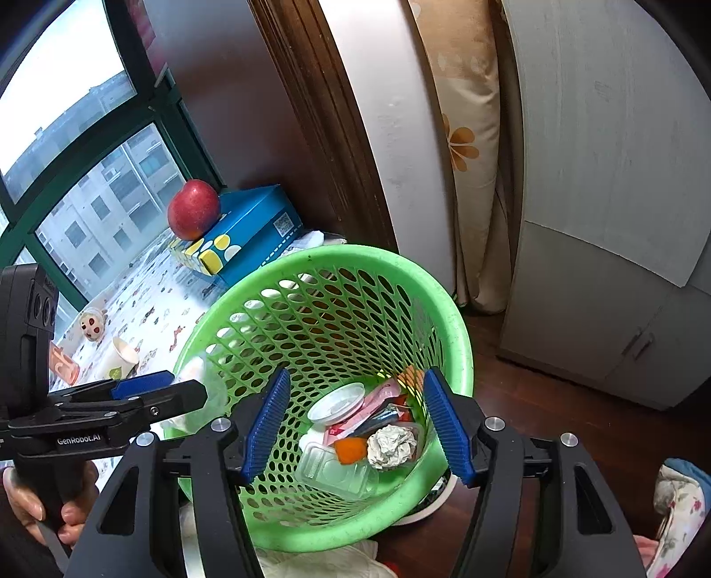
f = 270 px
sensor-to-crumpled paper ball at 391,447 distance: 27.4 cm
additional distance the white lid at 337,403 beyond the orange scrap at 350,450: 10.5 cm
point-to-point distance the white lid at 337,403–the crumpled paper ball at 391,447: 14.9 cm
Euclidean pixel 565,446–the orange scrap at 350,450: 28.8 cm
